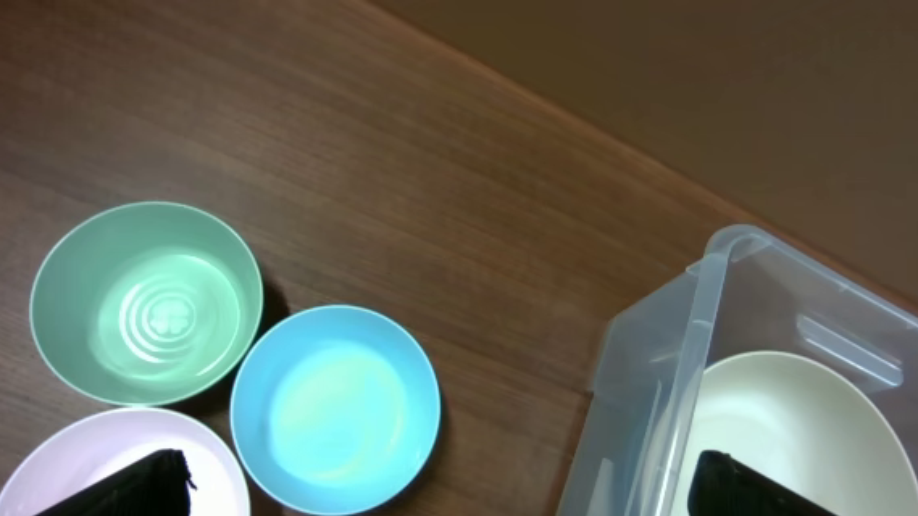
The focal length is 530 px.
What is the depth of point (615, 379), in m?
0.357
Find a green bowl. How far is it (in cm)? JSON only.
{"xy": [146, 299], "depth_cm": 33.7}
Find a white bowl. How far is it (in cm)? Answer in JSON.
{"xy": [784, 413], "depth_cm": 36.6}
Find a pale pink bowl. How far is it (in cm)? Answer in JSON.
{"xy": [121, 434], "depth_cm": 29.0}
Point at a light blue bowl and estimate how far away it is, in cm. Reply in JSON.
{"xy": [336, 403], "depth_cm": 34.7}
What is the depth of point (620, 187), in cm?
46.1
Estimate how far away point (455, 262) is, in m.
0.402
